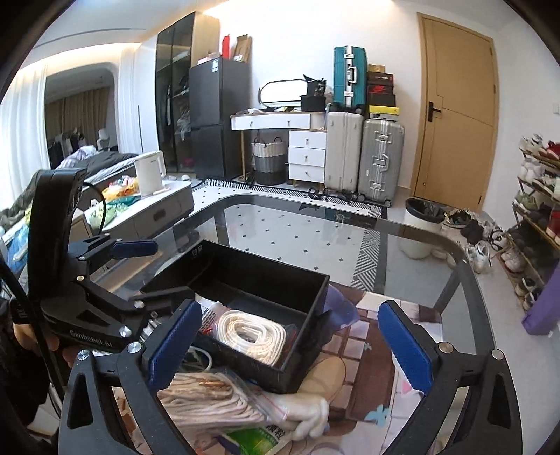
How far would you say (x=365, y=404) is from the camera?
16.0 cm

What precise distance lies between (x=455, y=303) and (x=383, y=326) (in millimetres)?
291

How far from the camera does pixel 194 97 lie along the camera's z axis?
1835 millimetres

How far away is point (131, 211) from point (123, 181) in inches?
16.82

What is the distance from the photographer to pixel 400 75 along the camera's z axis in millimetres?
1411

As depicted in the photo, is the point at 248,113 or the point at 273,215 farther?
the point at 248,113

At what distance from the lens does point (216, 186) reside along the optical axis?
6.968 ft

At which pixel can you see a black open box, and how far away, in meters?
(315,280), 0.228 meters

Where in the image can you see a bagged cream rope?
(210, 396)

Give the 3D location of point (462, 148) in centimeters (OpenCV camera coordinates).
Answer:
(175.9, -96.3, 150.0)

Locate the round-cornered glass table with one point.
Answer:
[315, 228]

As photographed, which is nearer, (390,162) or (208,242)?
(208,242)

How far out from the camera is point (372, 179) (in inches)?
65.38

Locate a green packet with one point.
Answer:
(252, 439)

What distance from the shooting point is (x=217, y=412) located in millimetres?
108

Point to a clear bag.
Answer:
(252, 333)

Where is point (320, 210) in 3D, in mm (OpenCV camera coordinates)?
(79, -83, 558)

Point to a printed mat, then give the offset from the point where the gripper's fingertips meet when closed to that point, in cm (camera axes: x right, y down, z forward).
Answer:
(371, 378), offset (8.6, 11.0, 5.6)

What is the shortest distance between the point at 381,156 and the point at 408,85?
3.102 feet

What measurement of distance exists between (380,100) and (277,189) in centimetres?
128.0

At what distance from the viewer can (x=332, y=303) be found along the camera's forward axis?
283mm

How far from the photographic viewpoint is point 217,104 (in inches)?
70.48
